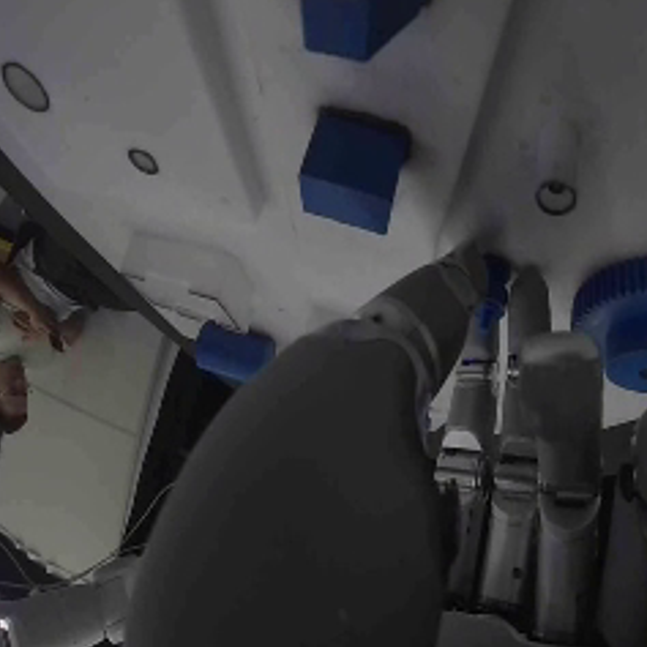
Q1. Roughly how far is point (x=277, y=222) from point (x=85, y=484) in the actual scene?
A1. About 1.841 meters.

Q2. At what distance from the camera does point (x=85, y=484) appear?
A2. About 1.514 meters.

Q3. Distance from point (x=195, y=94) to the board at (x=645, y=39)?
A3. About 0.106 meters.

